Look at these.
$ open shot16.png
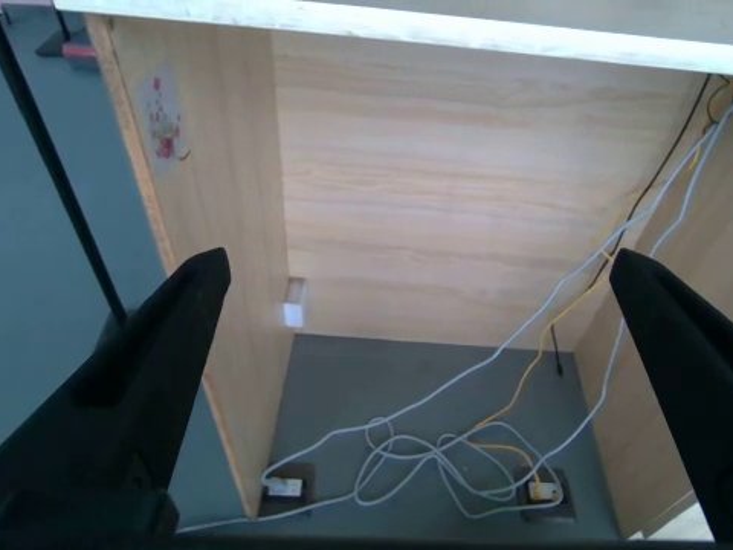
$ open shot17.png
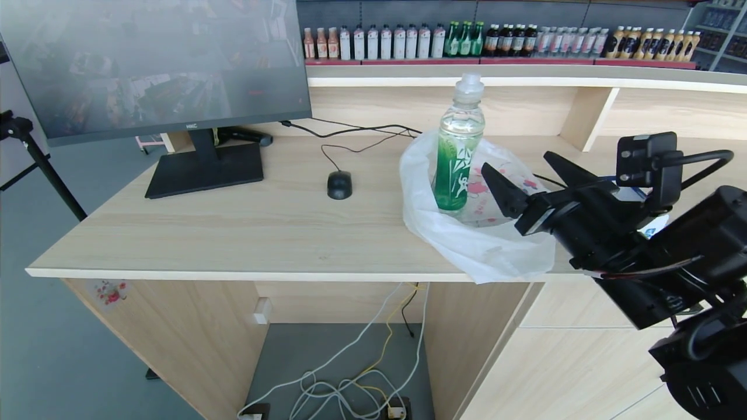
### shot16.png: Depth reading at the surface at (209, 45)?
53.8 cm

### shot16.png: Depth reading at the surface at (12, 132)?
172.8 cm

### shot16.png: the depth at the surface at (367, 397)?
121.4 cm

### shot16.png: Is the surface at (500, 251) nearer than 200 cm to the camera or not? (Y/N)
Y

